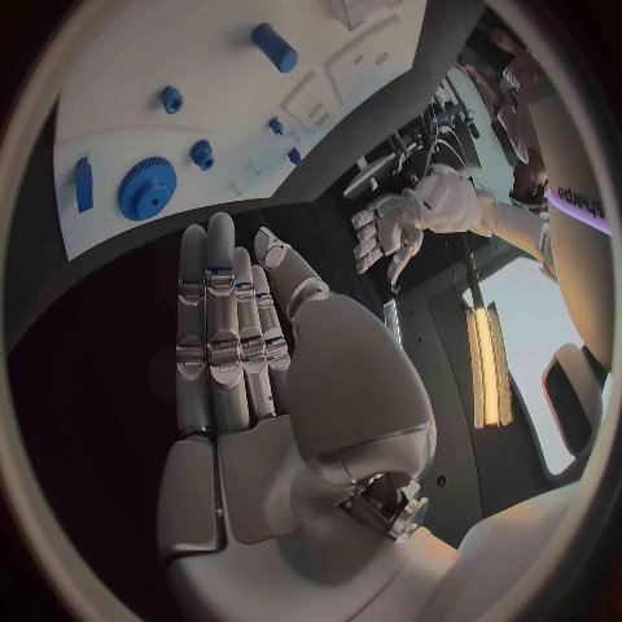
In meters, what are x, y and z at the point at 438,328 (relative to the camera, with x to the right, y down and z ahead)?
(1.639, 0.169, 1.801)

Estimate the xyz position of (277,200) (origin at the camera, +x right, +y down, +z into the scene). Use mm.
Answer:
(-82, -260, 469)

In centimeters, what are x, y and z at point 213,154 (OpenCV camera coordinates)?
(-11.1, -15.1, 16.1)

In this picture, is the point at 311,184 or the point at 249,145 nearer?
the point at 249,145

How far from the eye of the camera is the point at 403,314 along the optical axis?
253.2cm

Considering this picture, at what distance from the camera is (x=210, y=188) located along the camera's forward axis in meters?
0.211

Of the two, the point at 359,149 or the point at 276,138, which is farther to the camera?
the point at 359,149

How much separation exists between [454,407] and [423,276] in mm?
2025

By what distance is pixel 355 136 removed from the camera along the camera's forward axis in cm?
37.7

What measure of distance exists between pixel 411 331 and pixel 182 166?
2.589 metres

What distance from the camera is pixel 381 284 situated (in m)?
2.994

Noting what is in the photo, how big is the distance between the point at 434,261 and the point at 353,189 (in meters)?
1.819

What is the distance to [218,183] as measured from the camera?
214 millimetres

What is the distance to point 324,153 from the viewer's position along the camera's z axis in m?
0.375

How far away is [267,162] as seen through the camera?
0.259 meters

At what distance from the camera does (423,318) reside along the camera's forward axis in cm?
212.8

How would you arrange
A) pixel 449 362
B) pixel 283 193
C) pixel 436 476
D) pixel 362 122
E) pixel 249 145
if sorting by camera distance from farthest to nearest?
pixel 449 362 → pixel 436 476 → pixel 283 193 → pixel 362 122 → pixel 249 145

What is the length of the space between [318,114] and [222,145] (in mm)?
151

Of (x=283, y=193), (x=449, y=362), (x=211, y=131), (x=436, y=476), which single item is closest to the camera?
(x=211, y=131)

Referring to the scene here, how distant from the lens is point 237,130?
0.154 meters

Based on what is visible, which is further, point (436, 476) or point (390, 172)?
point (390, 172)

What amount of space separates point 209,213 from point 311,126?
0.213 metres

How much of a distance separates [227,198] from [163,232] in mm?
119
